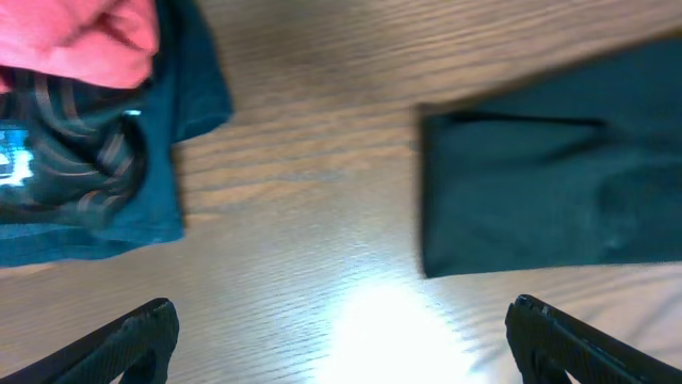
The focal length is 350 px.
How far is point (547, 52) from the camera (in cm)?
30.1
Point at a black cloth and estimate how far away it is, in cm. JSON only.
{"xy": [554, 182], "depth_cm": 30.1}
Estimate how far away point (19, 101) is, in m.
0.188
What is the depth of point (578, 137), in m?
0.303
